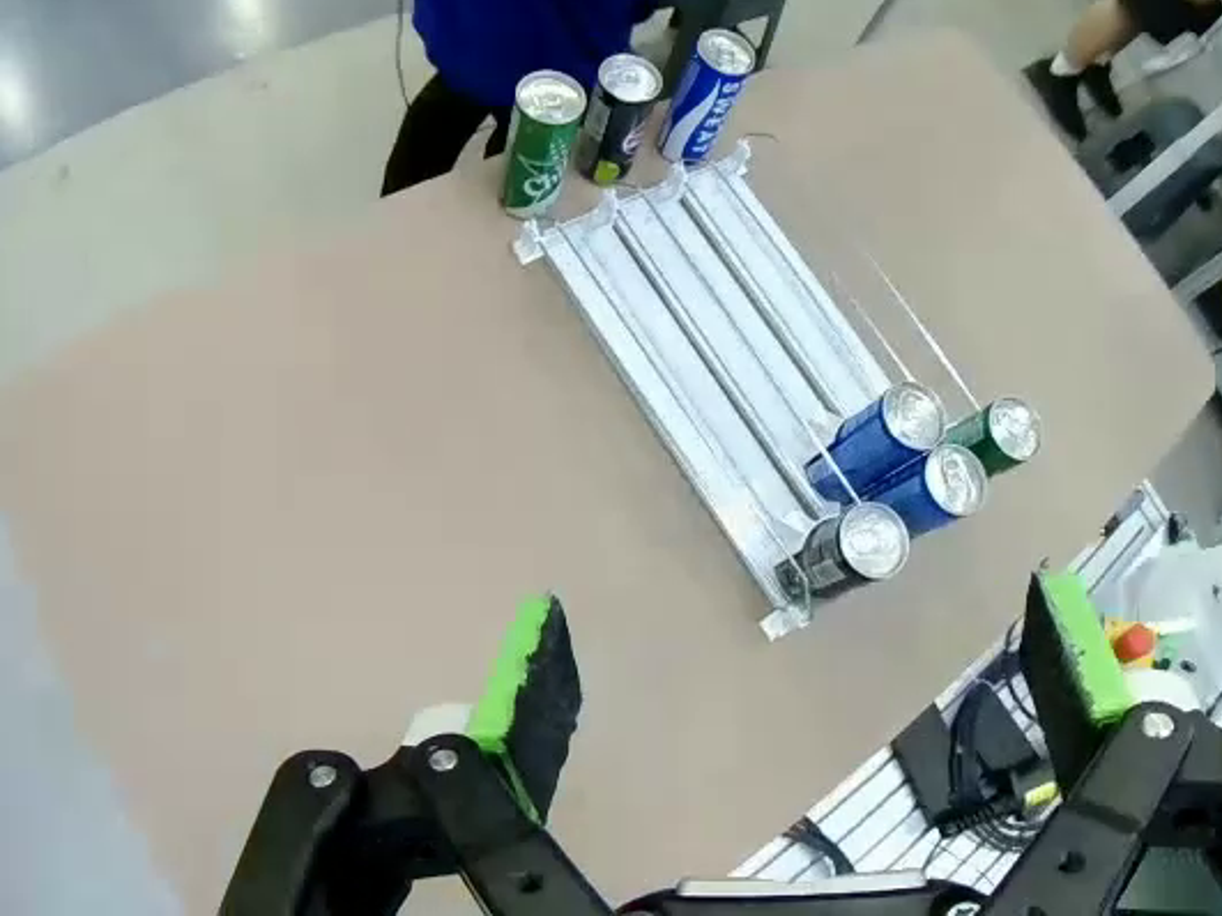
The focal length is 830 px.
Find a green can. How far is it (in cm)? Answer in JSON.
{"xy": [548, 97], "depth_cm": 58.3}
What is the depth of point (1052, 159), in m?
0.996
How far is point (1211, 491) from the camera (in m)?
2.183
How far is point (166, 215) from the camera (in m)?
1.420
